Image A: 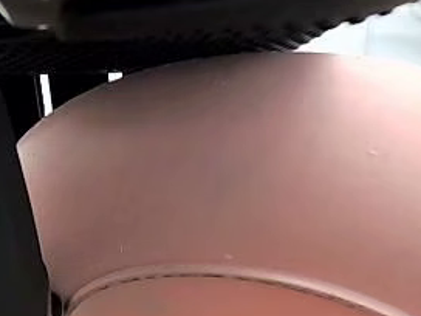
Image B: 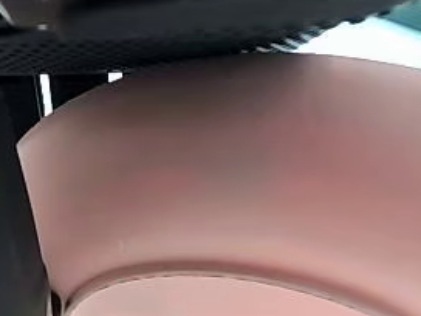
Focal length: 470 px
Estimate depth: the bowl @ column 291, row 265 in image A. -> 8.8 centimetres
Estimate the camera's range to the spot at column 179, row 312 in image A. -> 9.9 centimetres
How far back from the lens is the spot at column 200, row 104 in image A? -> 9.2 centimetres
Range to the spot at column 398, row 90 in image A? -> 9.1 centimetres
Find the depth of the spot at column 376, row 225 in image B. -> 8.1 centimetres
